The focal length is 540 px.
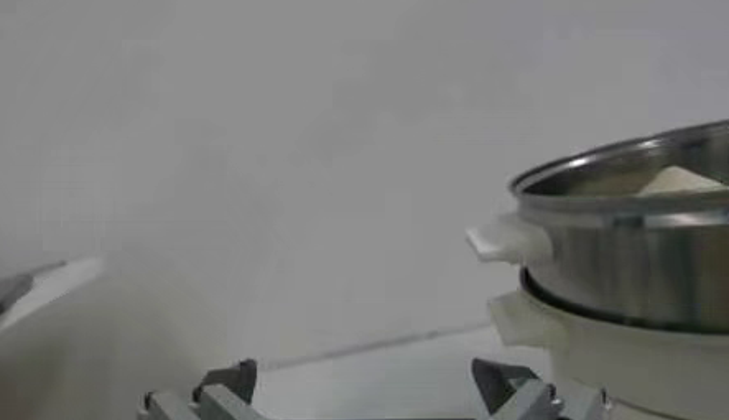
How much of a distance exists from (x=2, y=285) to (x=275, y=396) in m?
0.32

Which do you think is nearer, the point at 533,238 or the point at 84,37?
the point at 533,238

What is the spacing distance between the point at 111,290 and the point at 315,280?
0.28 meters

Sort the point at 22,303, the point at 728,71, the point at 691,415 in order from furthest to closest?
1. the point at 728,71
2. the point at 22,303
3. the point at 691,415

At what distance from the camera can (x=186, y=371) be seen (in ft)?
2.43

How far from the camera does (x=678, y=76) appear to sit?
0.68 metres

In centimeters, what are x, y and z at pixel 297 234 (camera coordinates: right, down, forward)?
(-9.1, 3.3, 71.4)

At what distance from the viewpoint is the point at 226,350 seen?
0.74m

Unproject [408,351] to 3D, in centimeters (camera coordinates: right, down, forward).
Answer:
(5.7, 18.4, 69.6)

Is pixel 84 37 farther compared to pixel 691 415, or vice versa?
pixel 84 37

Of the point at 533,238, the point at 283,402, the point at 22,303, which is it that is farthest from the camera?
the point at 283,402

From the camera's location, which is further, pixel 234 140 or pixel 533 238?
pixel 234 140

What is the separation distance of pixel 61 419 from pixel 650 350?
0.79 meters

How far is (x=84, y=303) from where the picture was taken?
2.391 ft

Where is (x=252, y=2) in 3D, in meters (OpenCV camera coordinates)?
(-0.140, -0.255, 0.676)

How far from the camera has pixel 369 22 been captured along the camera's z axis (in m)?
0.68

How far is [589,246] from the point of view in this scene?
318mm

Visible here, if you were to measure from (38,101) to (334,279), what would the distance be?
45.4 cm

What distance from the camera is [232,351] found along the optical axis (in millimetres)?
736

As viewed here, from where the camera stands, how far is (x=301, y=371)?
70.2 cm

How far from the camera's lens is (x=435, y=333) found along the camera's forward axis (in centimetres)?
72.8

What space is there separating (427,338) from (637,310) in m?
0.44

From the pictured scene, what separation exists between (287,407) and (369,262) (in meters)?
0.21
